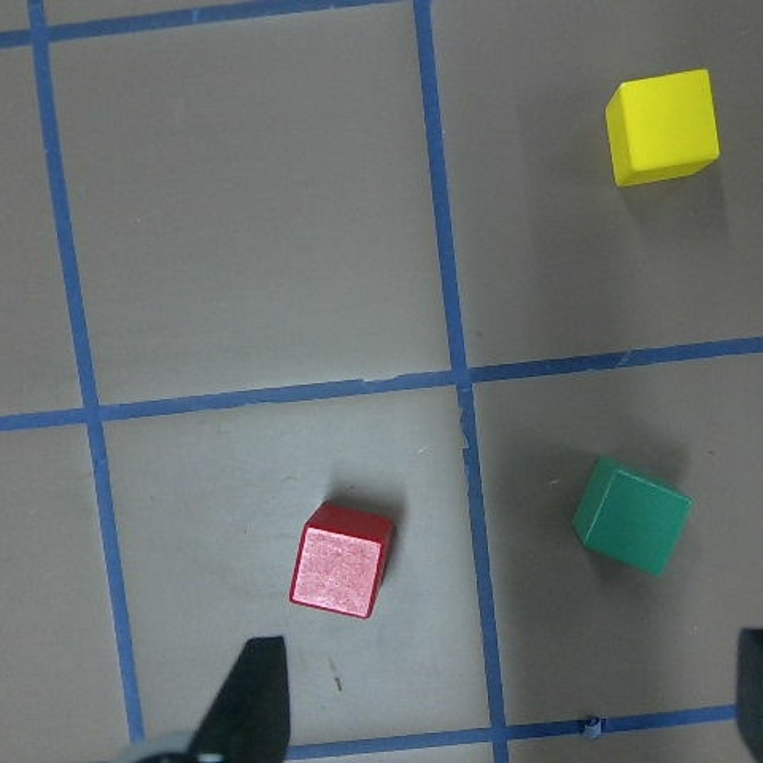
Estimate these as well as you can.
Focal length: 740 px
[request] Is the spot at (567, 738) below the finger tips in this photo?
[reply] yes
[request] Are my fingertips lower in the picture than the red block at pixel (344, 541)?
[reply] yes
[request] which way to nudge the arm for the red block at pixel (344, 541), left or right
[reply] left
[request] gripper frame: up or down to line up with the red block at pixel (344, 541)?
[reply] down
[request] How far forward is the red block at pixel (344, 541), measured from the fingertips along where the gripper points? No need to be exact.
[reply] about 0.26 metres
